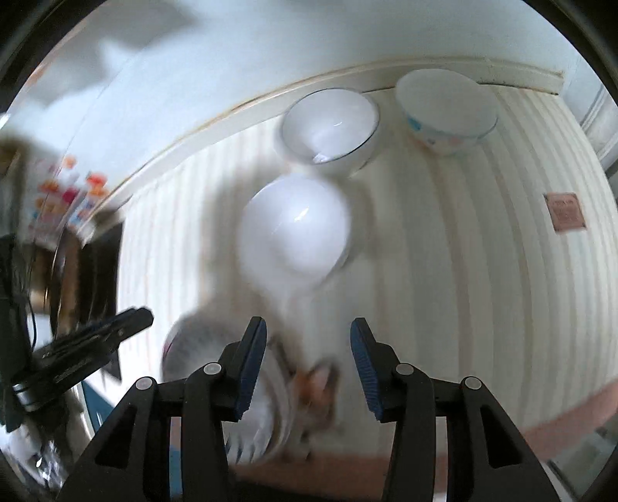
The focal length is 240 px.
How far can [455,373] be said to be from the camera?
0.194 m

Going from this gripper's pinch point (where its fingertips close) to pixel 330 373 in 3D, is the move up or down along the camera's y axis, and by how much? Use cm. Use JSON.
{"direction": "down", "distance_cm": 8.4}

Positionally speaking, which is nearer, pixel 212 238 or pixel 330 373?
pixel 330 373

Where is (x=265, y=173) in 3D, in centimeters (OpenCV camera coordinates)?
(-6.0, -12.3, 31.3)

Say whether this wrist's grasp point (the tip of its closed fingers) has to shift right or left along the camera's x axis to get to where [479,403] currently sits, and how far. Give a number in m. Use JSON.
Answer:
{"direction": "right", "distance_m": 0.054}

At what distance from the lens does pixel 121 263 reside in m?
0.427

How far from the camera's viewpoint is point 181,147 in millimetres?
358

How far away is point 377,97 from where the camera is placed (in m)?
0.276

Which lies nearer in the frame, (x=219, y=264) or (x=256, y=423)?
(x=256, y=423)

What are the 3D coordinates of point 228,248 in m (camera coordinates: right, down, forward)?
(-0.108, -0.019, 0.311)

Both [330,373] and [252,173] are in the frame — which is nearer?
[330,373]

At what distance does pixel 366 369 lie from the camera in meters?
0.084

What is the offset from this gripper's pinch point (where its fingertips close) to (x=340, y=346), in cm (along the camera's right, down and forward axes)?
(3.3, 5.3, 11.2)

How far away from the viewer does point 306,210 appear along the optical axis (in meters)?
0.253

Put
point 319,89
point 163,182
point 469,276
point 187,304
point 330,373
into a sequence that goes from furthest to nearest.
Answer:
point 163,182, point 187,304, point 319,89, point 330,373, point 469,276

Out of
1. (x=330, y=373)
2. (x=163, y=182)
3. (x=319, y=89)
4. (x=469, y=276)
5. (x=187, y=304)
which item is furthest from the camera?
(x=163, y=182)

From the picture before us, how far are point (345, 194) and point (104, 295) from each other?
60.0cm

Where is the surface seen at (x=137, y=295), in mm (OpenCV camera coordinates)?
(-339, 65, 381)

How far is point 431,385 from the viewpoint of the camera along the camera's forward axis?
0.210 ft

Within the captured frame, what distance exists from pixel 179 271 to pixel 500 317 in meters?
0.436

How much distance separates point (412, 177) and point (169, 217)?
0.394 meters

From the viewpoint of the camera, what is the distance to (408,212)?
0.786 ft

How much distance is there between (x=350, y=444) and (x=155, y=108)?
1.786 feet

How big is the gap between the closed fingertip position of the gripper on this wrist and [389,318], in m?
0.131

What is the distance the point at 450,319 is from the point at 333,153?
23.6 centimetres

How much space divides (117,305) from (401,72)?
700mm

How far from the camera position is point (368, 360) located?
83mm
